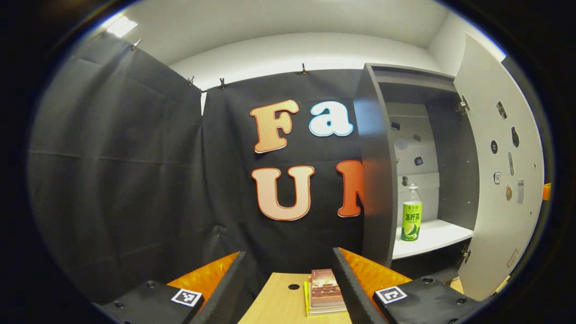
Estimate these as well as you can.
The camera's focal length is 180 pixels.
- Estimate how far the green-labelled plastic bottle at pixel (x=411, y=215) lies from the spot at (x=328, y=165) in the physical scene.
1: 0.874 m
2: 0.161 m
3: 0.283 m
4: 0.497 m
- 4: 0.497 m
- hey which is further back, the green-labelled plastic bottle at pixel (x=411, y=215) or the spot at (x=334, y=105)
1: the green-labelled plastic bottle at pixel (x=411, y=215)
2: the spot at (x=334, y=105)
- 2: the spot at (x=334, y=105)
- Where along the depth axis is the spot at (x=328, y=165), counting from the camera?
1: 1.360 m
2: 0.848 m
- 2: 0.848 m
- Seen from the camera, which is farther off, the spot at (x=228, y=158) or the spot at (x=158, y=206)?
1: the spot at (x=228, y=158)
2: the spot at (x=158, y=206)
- 1: the spot at (x=228, y=158)
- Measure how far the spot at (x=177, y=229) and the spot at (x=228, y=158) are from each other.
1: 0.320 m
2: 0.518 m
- 2: 0.518 m
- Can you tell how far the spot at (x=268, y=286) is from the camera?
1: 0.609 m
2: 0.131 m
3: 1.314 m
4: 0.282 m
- 1: 0.609 m
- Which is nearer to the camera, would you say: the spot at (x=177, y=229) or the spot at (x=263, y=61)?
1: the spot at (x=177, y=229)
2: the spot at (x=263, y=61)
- 1: the spot at (x=177, y=229)
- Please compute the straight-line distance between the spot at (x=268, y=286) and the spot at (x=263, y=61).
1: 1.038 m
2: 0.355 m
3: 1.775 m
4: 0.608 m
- 3: 1.775 m
